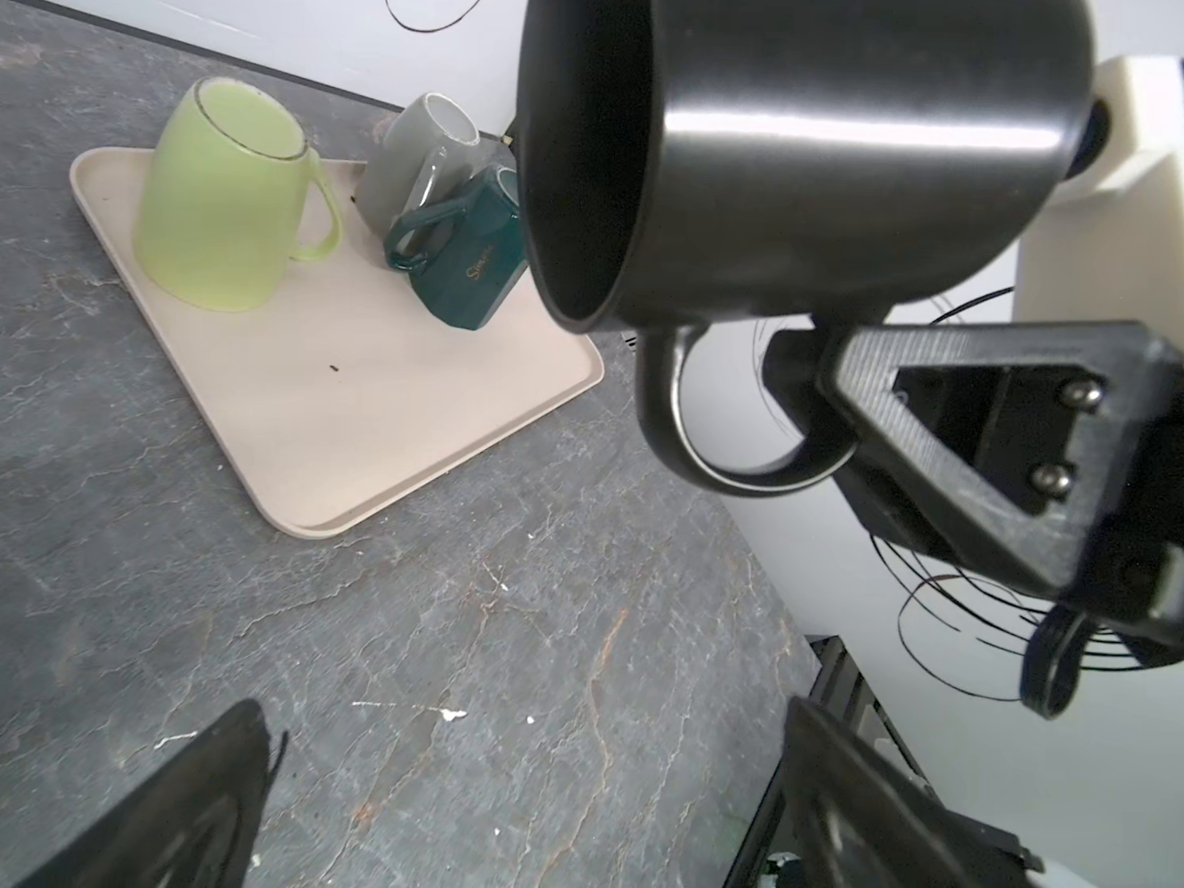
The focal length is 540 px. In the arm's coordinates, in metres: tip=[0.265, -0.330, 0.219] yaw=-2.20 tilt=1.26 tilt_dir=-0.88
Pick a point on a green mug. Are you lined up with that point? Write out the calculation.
Green mug: pixel (220, 203)
Where the gripper would land if lowered vertically: (220, 822)
Gap right in the picture ≈ -0.103 m
Gap up in the picture ≈ 0.242 m
Picture right, in the arm's axes = (cos(yaw), sin(yaw)) = (cos(-2.20), sin(-2.20)) = (-0.589, -0.808)
Picture up, in the arm's axes = (-sin(yaw), cos(yaw)) = (0.808, -0.589)
Move = gap right × picture right + gap up × picture up = -0.103 × (-0.589, -0.808) + 0.242 × (0.808, -0.589) = (0.256, -0.059) m
Target = tip + move = (0.265, -0.330) + (0.256, -0.059) = (0.521, -0.389) m
Distance to move = √(0.256² + (-0.059)²) = 0.263 m
Lined up (within 0.02 m)? 0.263 ≥ 0.02, so no
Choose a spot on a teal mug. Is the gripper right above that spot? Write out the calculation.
Teal mug: pixel (473, 262)
Where the gripper would land if lowered vertically: (220, 822)
Gap right in the picture ≈ 0.054 m
Gap up in the picture ≈ 0.337 m
Picture right, in the arm's axes = (cos(yaw), sin(yaw)) = (cos(-2.20), sin(-2.20)) = (-0.589, -0.808)
Picture up, in the arm's axes = (-sin(yaw), cos(yaw)) = (0.808, -0.589)
Move = gap right × picture right + gap up × picture up = 0.054 × (-0.589, -0.808) + 0.337 × (0.808, -0.589) = (0.240, -0.242) m
Target = tip + move = (0.265, -0.330) + (0.240, -0.242) = (0.505, -0.572) m
Distance to move = √(0.240² + (-0.242)²) = 0.341 m
Lined up (within 0.02 m)? 0.341 ≥ 0.02, so no
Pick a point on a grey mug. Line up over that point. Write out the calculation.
Grey mug: pixel (414, 155)
Where the gripper would land if lowered vertically: (220, 822)
Gap right in the picture ≈ -0.016 m, ignoring height (the point only appears right of the landing spot because of the viewpoint)
Gap up in the picture ≈ 0.390 m
Picture right, in the arm's axes = (cos(yaw), sin(yaw)) = (cos(-2.20), sin(-2.20)) = (-0.589, -0.808)
Picture up, in the arm's axes = (-sin(yaw), cos(yaw)) = (0.808, -0.589)
Move = gap right × picture right + gap up × picture up = -0.016 × (-0.589, -0.808) + 0.390 × (0.808, -0.589) = (0.325, -0.217) m
Target = tip + move = (0.265, -0.330) + (0.325, -0.217) = (0.590, -0.547) m
Distance to move = √(0.325² + (-0.217)²) = 0.391 m
Lined up already (within 0.02 m)? 0.391 ≥ 0.02, so no
